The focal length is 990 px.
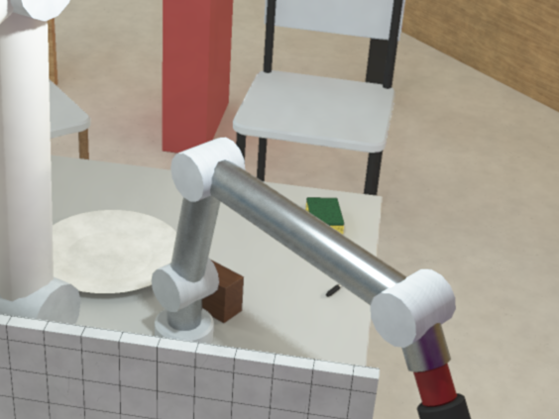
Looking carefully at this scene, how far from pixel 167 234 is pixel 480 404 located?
1.149m

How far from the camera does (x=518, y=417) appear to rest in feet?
8.239

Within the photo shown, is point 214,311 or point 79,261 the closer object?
point 214,311

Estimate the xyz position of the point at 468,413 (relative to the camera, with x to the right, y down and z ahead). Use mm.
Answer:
(222, 240, 1170)

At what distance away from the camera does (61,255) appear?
5.586 feet

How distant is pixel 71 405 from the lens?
1315 millimetres

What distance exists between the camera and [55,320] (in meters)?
1.370

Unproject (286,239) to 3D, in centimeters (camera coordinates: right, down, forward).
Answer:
(0.9, 3.8, 124.6)

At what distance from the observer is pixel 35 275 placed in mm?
1330

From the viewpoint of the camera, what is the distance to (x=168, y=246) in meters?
1.737

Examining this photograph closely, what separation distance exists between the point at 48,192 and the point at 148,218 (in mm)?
516

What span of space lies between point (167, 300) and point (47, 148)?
32.7 cm

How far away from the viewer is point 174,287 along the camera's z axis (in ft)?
4.731

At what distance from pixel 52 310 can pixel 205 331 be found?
0.257 meters

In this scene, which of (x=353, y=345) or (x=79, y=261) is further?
(x=79, y=261)

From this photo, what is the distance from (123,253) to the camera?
1.724 m
